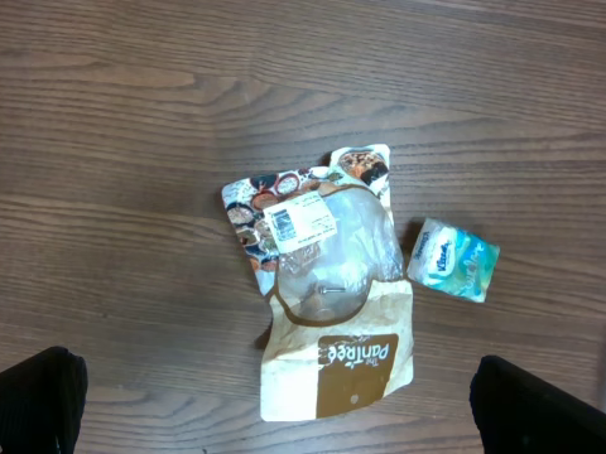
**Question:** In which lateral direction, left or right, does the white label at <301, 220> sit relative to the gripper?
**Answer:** Right.

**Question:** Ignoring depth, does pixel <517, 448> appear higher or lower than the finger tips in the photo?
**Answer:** Lower.

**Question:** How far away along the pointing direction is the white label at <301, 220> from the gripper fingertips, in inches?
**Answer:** 8.5 inches.

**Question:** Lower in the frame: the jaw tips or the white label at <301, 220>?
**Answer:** The jaw tips.

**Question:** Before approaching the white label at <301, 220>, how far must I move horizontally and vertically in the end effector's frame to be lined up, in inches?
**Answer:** Right: 0.8 inches; down: 2.4 inches.

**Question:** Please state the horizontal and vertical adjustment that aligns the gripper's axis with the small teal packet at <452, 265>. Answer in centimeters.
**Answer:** Right: 14.3 centimeters; down: 10.1 centimeters.

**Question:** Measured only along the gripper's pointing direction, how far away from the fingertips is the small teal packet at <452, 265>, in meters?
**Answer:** 0.214 meters.

